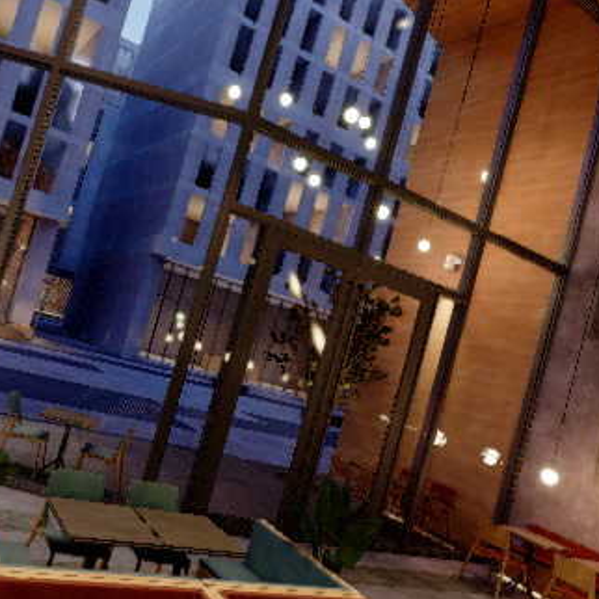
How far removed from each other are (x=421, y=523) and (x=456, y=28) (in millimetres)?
9847

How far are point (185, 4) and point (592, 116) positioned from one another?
3527 centimetres

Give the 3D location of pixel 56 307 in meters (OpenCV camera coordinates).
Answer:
(-25.44, 0.86, 58.49)

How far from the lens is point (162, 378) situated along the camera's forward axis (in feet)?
87.8

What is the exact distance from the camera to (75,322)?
130ft

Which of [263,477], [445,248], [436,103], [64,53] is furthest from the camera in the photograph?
[436,103]

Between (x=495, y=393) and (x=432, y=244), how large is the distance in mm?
3318

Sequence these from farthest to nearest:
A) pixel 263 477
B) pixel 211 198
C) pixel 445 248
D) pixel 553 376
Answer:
pixel 211 198 > pixel 445 248 > pixel 263 477 > pixel 553 376

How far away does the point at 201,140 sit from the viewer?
3216 cm

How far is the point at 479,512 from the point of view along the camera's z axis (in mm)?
10158

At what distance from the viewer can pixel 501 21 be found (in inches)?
495

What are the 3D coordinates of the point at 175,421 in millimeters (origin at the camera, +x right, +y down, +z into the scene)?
(-3489, 3348, 16057)

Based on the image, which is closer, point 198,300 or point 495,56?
point 198,300

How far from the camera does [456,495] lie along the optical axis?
10.5 meters

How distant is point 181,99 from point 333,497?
446cm

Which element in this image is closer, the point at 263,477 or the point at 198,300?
the point at 198,300

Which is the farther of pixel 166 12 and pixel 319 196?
pixel 166 12

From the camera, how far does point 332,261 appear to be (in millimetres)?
7452

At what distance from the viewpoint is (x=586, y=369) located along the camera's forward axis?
9535mm

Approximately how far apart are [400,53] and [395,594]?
3872cm

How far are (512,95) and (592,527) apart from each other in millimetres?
6061

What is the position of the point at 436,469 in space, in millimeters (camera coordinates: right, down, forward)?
(2245, 2947, 10963)

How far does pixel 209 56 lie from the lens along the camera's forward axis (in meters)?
32.8
